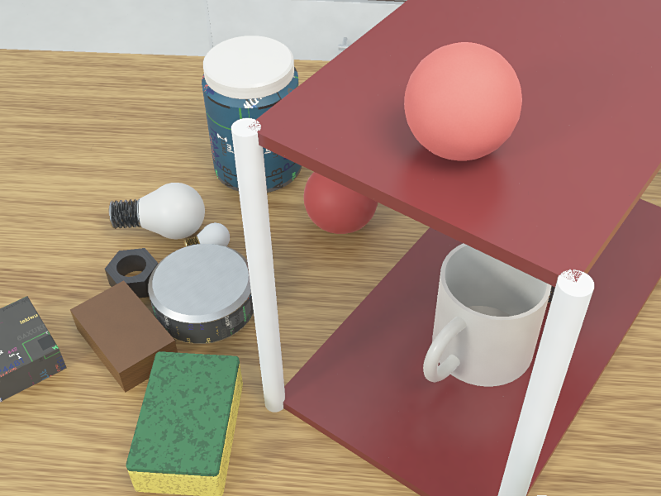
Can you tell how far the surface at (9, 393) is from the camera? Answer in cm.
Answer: Approximately 63.7 centimeters.
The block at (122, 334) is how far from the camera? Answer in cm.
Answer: Estimated at 65.0 centimeters.
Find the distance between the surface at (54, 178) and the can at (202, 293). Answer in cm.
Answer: roughly 24.6 centimeters
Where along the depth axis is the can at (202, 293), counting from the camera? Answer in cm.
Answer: 66.5 centimeters or so.
